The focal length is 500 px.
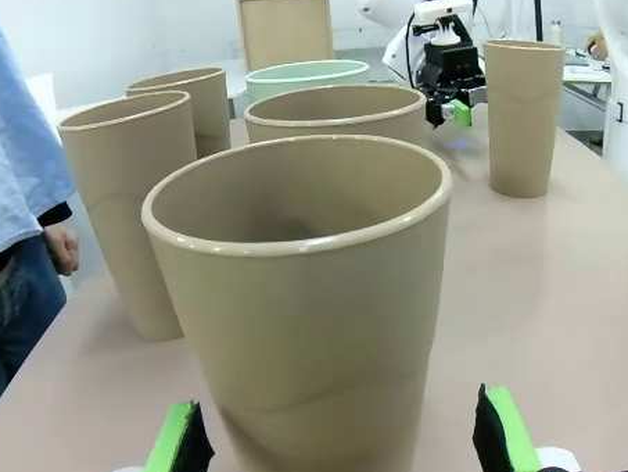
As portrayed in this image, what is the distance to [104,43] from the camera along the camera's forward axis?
242.3 centimetres

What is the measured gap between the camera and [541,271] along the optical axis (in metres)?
0.378

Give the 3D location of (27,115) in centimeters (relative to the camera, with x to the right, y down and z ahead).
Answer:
(-33.1, -14.3, 50.7)

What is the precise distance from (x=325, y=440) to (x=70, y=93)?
2.360 meters

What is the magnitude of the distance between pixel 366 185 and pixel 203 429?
0.098 meters

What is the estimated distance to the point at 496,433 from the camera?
0.109m

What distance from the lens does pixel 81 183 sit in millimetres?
287

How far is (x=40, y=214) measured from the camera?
0.552 meters

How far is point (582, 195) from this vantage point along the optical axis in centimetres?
50.2

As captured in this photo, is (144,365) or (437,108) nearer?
(144,365)

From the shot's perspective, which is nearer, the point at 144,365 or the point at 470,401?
the point at 470,401

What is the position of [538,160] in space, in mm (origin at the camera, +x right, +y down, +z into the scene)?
(235, -80, 488)

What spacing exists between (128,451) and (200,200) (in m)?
0.172

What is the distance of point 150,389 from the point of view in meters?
0.298

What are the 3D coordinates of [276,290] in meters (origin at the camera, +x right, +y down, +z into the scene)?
(-0.008, 0.012, 0.108)

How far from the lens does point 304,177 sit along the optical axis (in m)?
0.183

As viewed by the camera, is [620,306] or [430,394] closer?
[430,394]

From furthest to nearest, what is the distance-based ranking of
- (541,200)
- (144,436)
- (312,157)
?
(541,200), (144,436), (312,157)

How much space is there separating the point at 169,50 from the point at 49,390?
11.803 feet

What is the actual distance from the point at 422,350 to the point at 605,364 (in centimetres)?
21.0

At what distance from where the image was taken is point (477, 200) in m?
0.509

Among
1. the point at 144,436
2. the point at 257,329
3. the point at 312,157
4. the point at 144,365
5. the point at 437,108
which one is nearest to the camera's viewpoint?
the point at 257,329

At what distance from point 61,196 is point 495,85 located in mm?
513
